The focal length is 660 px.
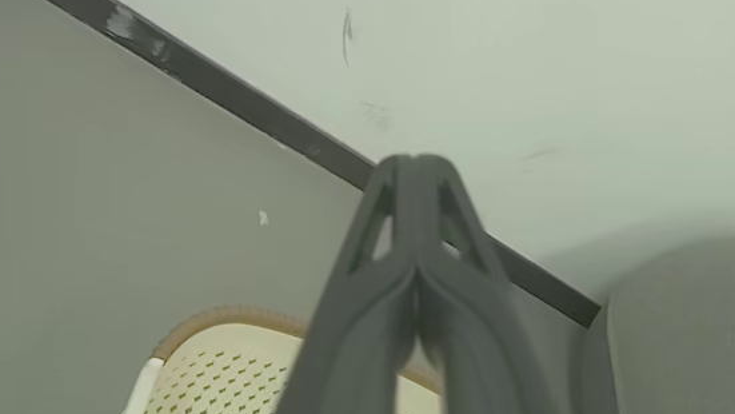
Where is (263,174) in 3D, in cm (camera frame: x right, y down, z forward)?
(-10.9, -3.6, 70.3)

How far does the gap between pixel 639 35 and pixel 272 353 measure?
1.365 ft

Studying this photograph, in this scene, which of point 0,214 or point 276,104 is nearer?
point 0,214

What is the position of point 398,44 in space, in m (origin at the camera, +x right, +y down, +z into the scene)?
(0.030, -0.161, 0.635)

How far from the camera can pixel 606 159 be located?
69.0 centimetres

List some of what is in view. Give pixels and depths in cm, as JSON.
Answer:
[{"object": "basket", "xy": [227, 317], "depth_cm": 44.2}]

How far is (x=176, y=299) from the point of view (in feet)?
1.908

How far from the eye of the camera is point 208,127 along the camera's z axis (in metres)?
0.689

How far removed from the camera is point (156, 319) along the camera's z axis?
56.2cm

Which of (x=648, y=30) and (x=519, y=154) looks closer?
(x=648, y=30)

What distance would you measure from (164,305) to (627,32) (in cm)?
46.9

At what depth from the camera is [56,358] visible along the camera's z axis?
50.5 cm

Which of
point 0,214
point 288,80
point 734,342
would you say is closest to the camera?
point 0,214

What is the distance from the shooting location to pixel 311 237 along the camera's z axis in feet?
2.305

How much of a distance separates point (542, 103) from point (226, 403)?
1.299 ft

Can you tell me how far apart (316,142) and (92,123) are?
0.237 metres

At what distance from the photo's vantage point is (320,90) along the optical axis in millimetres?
700

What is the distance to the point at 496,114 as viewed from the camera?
67.5 centimetres
